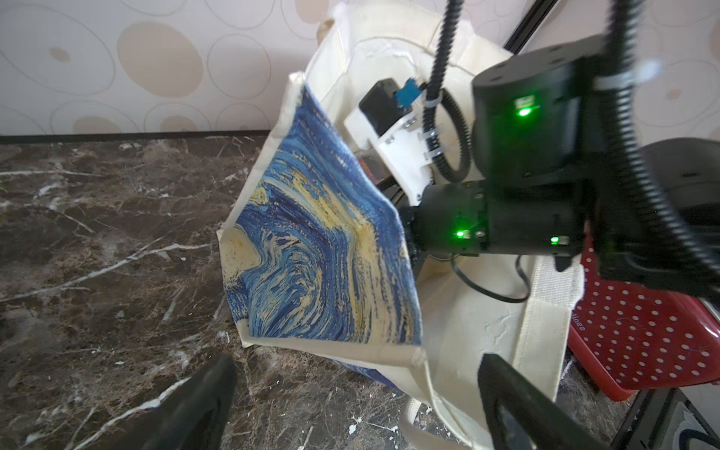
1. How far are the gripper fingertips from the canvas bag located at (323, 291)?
11.1 cm.
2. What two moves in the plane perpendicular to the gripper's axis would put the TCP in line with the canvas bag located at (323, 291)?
Left: 2.7 cm and down: 4.9 cm.
